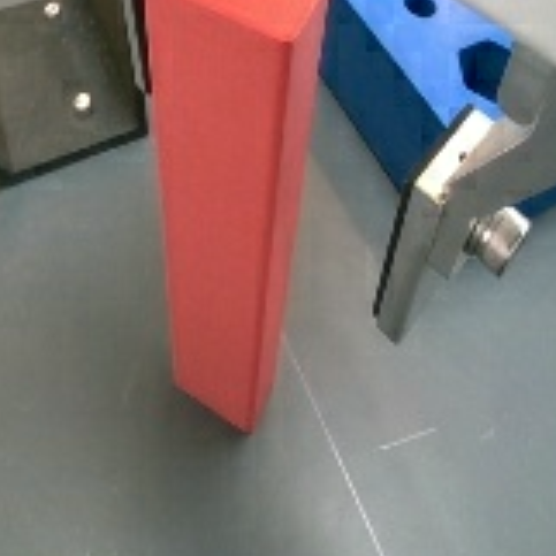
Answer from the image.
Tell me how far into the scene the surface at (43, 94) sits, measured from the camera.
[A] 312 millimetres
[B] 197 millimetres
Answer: [A] 312 millimetres
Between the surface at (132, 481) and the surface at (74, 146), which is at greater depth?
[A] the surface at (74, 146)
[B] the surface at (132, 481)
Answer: [A] the surface at (74, 146)
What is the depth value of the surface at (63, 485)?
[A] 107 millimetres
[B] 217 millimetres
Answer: [B] 217 millimetres
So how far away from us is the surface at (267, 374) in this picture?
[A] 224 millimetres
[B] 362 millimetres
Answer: [A] 224 millimetres
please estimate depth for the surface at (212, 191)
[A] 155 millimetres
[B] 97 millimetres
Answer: [A] 155 millimetres
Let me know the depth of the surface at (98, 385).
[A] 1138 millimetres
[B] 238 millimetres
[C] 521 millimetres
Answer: [B] 238 millimetres
